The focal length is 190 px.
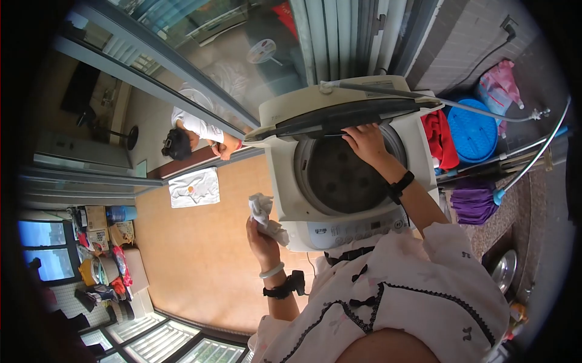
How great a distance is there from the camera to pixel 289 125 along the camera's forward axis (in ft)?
1.378

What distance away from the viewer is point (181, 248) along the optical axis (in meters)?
1.437

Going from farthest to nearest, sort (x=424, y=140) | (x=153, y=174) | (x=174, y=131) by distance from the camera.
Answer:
(x=153, y=174) → (x=174, y=131) → (x=424, y=140)

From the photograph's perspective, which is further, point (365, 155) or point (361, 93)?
point (361, 93)

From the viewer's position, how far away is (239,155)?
142.9 centimetres

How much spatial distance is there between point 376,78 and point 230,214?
1427mm

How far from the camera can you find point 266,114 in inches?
22.57

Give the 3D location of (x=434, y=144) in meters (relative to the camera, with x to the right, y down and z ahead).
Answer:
(0.520, -0.129, 0.559)

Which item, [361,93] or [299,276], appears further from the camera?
[361,93]

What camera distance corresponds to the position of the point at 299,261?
135.2 cm

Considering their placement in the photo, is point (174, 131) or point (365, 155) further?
point (174, 131)

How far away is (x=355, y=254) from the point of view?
40.8 centimetres

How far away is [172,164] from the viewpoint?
1552 millimetres

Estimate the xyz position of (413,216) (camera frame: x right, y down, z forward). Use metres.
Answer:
(0.261, 0.085, 0.358)

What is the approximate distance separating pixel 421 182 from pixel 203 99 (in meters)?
1.030

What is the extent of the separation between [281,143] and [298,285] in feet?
1.372

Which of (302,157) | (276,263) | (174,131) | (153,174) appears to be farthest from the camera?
(153,174)

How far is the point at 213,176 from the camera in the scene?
1.462 m

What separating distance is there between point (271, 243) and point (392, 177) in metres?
0.327

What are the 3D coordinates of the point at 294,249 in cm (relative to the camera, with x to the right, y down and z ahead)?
(-1.0, 22.2, 55.1)

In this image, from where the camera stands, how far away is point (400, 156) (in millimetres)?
578

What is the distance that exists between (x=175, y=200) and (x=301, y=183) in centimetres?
152.6

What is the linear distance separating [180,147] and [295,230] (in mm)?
826
